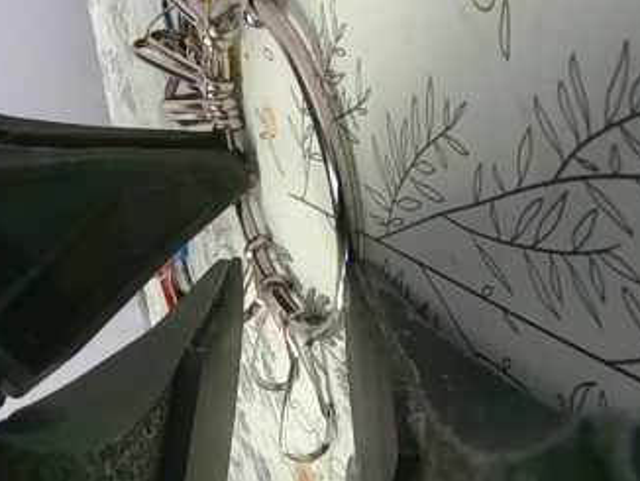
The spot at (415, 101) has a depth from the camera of 115 mm.
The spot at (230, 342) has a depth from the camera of 115 mm.
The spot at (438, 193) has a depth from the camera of 115 mm.
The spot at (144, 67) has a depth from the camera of 379 mm.
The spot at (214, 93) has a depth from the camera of 212 mm.
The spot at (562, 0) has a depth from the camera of 79 mm.
